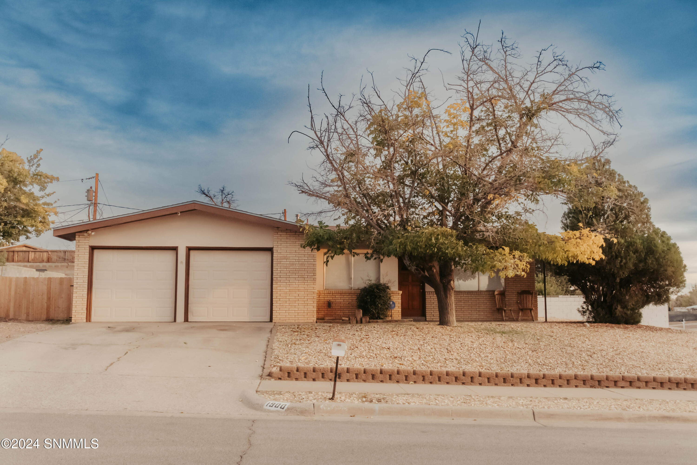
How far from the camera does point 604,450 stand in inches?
221

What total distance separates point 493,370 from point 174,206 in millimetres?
9336

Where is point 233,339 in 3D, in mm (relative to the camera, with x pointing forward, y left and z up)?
(11562, 2666, -2472)

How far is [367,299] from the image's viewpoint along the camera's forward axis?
50.0 ft

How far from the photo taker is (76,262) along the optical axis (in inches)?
542

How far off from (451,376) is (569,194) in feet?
18.4

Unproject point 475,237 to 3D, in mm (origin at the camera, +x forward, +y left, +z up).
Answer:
(12414, -3164, -124)

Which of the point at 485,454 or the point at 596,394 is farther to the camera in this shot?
the point at 596,394

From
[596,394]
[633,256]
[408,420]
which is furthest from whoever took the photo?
[633,256]

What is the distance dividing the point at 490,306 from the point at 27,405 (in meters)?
13.6

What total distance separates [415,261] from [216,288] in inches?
228

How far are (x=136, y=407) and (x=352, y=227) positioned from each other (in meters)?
7.43

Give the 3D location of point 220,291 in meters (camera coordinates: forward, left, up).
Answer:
(14.39, 3.71, -1.70)

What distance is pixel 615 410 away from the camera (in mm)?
7363

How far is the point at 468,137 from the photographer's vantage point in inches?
483

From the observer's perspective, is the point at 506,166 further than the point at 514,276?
No

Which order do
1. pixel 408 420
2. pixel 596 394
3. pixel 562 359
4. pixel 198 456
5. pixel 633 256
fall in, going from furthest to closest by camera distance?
1. pixel 633 256
2. pixel 562 359
3. pixel 596 394
4. pixel 408 420
5. pixel 198 456

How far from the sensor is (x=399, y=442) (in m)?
5.71

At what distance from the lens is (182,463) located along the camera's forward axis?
4.73m

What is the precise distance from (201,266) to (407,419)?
9.25 metres

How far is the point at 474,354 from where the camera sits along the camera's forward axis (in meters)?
10.6

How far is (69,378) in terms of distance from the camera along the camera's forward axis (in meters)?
8.08

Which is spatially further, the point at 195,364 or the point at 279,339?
the point at 279,339
